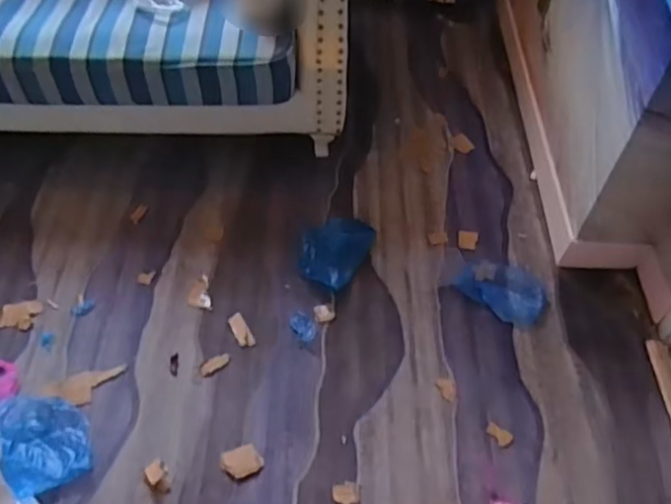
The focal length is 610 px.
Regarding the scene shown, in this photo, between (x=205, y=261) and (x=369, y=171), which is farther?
(x=369, y=171)

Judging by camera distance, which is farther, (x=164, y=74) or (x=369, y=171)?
(x=369, y=171)

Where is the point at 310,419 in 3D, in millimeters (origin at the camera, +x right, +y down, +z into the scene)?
(-54, 361, 1324)

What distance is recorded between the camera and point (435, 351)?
4.664ft

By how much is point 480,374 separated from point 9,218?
1274 mm

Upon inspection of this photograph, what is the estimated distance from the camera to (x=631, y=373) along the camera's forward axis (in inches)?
54.39

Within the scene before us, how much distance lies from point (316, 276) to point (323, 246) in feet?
0.276

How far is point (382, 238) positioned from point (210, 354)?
533 mm

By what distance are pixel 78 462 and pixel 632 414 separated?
1.174 metres

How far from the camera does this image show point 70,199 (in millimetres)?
1683

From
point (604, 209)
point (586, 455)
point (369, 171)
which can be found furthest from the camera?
point (369, 171)

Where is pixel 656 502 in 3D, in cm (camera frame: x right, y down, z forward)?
(65.1, 50.7, 124.3)

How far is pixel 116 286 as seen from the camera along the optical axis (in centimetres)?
151.6

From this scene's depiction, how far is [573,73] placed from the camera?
5.039 ft

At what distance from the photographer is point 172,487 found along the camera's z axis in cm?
123.6

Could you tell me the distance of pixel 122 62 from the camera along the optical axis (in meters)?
1.453

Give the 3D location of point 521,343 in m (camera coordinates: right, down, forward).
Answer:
(0.434, 0.213, 1.432)

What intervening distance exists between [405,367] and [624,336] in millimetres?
523

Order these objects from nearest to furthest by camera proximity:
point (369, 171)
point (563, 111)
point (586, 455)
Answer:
point (586, 455) → point (563, 111) → point (369, 171)

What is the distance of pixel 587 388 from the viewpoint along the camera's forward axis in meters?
1.363

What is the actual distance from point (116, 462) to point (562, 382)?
97.6cm

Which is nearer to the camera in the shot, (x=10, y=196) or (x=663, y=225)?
(x=663, y=225)

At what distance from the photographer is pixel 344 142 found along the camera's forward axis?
71.37 inches
